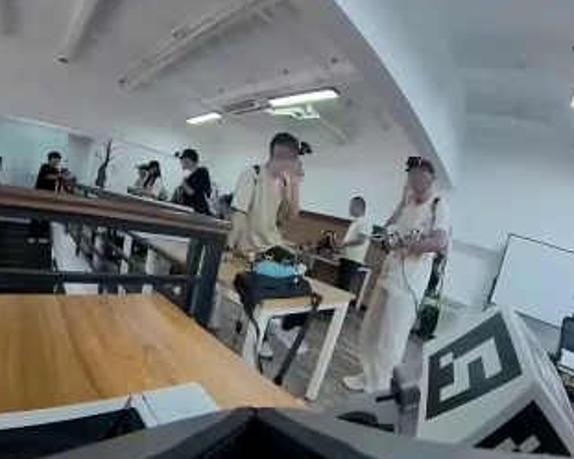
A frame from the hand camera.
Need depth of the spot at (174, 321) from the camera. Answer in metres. It's 0.605 metres away.
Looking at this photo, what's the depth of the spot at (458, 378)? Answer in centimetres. Estimated at 11.7 centimetres.
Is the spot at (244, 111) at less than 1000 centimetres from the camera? yes
